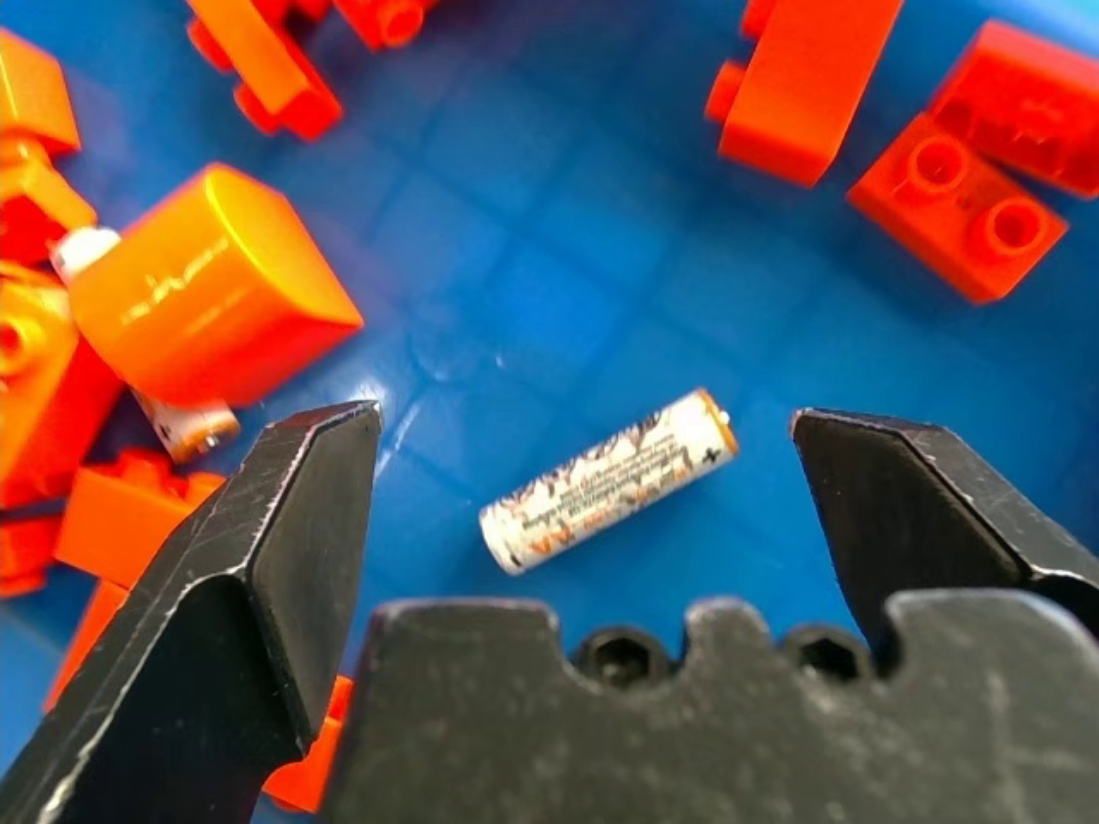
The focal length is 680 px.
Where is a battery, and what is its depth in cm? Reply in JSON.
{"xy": [684, 438], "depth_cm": 12.5}
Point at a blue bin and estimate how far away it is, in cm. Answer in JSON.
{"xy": [521, 201], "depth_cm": 14.0}
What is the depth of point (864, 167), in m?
0.130
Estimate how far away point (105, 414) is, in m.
0.144
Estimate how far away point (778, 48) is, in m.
0.115
